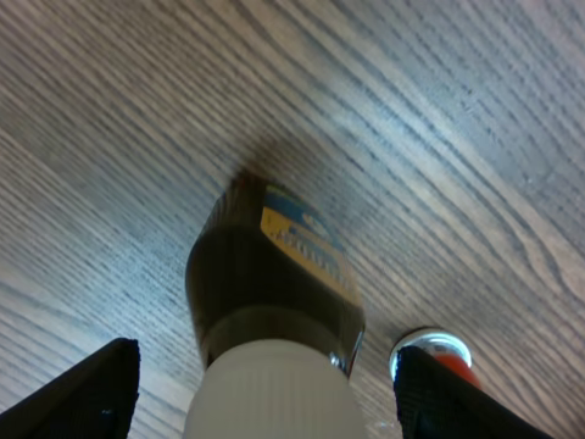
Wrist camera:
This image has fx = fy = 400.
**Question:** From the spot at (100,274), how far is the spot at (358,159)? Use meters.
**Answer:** Looks like 0.117 m.

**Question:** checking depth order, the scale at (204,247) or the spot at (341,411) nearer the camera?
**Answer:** The camera can't see the scale from here.

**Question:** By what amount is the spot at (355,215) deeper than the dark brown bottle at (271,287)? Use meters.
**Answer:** About 0.075 m.

